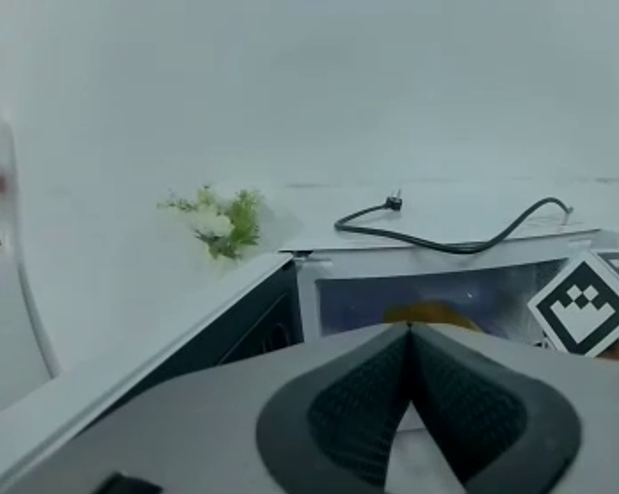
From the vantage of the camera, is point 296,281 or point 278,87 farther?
point 278,87

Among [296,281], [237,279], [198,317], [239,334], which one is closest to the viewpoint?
[198,317]

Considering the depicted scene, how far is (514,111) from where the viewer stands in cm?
42.2

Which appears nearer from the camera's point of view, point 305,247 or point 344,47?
point 305,247

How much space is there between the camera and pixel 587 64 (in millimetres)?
330

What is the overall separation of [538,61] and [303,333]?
74.6 centimetres

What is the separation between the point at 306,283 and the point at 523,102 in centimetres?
60.7

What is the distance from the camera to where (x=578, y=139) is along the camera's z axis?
39.0cm

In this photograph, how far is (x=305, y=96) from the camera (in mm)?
530

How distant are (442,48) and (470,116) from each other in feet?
0.571

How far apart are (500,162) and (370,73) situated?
355 mm

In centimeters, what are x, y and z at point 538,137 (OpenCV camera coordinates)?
(50.6, -23.6, 42.1)

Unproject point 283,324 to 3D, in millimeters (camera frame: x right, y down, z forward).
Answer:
(-22, 63, 232)

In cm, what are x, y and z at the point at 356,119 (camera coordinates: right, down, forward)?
(8.6, -26.2, 51.5)

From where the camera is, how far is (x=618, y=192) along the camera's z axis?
0.383 metres

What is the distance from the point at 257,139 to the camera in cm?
57.2

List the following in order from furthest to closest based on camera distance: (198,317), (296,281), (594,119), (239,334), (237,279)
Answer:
(594,119), (296,281), (237,279), (239,334), (198,317)

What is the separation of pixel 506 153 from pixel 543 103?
0.174 metres

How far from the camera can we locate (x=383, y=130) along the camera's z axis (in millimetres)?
506

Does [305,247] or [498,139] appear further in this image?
[498,139]

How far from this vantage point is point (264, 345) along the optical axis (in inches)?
7.79

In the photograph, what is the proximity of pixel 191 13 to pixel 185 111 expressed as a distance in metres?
0.268

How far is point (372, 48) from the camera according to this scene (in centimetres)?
47.3
